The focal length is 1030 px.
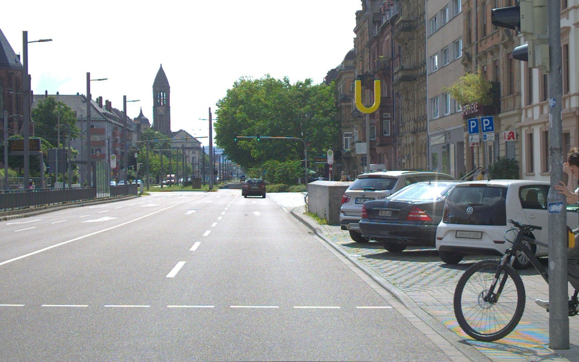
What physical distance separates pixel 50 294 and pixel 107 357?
4792 mm

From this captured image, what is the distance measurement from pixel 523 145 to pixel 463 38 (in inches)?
701

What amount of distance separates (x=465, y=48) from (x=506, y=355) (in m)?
61.1

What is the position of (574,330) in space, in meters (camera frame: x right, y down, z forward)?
(2.42, 1.28, 8.69)

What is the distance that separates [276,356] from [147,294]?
4.86m

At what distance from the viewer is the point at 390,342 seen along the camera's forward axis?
30.8 ft

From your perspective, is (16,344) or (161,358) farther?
(16,344)

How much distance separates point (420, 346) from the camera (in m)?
9.21

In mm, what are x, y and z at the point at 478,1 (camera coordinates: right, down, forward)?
(11503, -10550, 62340)

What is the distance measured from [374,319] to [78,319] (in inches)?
122

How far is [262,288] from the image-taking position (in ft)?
46.1

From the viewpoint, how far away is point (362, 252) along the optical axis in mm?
20616

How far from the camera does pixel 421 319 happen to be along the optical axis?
35.8 feet

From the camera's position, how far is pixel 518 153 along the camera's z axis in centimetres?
5401

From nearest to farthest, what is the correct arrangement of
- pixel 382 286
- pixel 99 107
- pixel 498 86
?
pixel 382 286
pixel 498 86
pixel 99 107

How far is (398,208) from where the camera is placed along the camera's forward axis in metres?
19.4

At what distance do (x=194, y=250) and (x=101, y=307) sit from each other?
377 inches

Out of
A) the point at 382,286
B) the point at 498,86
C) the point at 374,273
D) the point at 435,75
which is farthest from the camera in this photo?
the point at 435,75

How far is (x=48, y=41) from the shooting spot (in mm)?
51482

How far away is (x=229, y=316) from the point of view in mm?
11036

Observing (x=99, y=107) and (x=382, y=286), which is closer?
(x=382, y=286)

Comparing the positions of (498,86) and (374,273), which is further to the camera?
(498,86)

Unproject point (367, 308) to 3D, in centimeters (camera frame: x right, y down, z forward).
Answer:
(93, 151, 1198)
